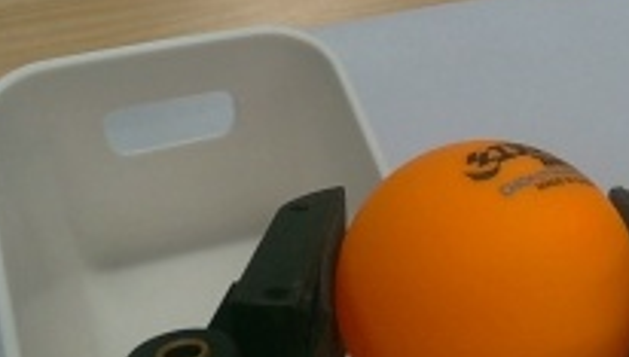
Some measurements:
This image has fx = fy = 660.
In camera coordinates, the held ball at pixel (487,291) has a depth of 74 millimetres.
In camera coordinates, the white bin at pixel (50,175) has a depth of 217 millimetres.
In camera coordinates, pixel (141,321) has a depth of 251 millimetres.
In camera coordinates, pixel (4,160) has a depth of 190 millimetres.
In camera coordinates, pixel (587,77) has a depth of 334 millimetres.
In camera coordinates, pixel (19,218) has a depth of 192 millimetres.
